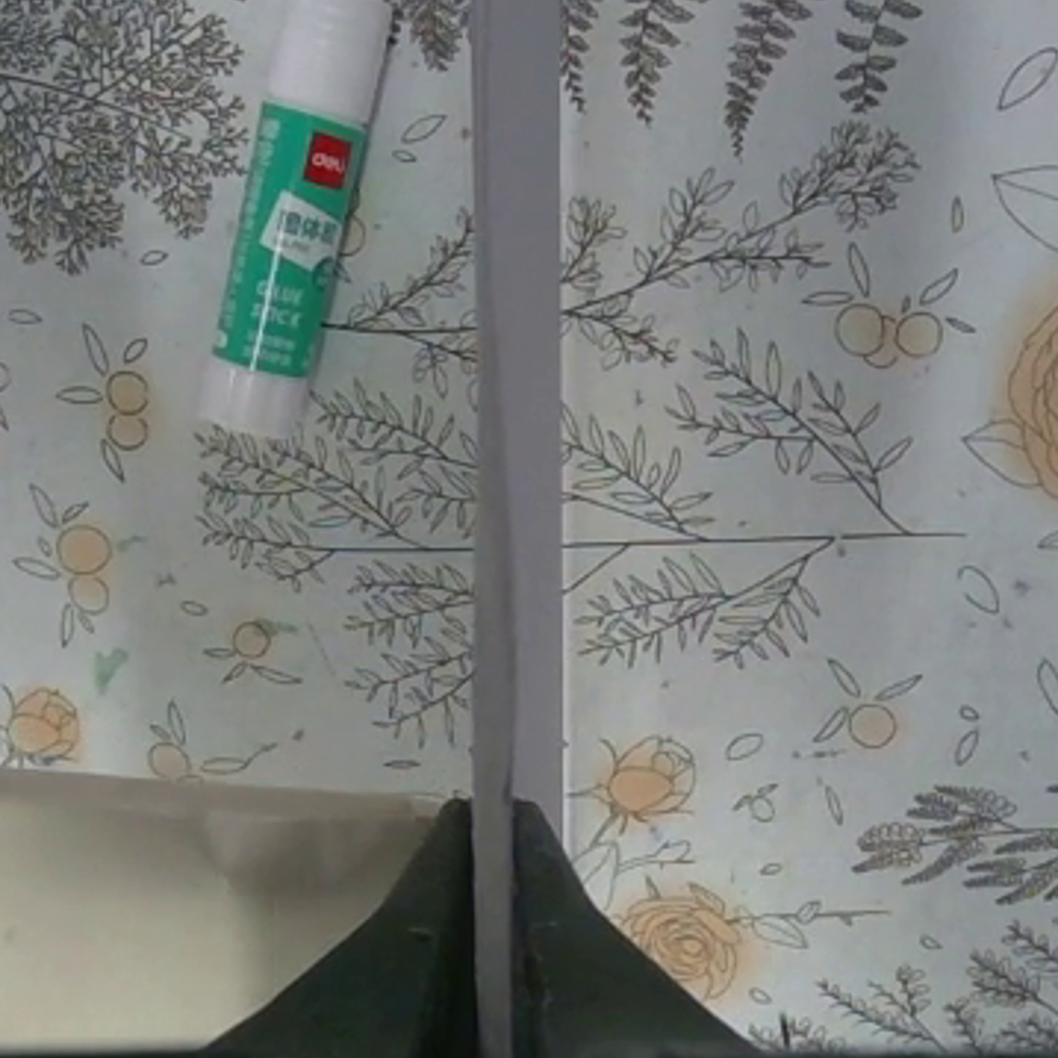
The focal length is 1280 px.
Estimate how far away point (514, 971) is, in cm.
9.5
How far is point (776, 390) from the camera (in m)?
0.243
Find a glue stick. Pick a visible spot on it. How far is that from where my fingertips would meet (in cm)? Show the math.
Where the fingertips would meet: at (491, 832), depth ≈ 14.9 cm
Glue stick: at (334, 42), depth ≈ 24.1 cm
Ahead = object depth − fingertip depth = 24.1 − 14.9 = 9.2 cm
Right of the fingertips ≈ -3.0 cm
Down from the fingertips ≈ -13.9 cm
Total distance = √(ahead² + right² + down²) = √(9.2² + (-3.0)² + (-13.9)²) = 16.9 cm
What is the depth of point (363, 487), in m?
0.265
